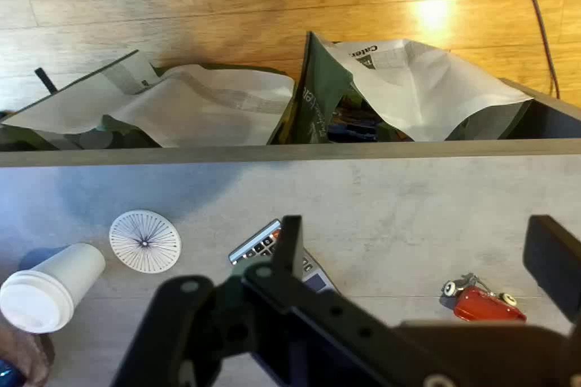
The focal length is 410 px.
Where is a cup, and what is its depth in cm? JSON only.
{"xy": [51, 291], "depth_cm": 50.0}
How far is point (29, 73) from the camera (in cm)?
129.3
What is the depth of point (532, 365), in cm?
8.4
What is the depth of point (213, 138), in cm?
65.5
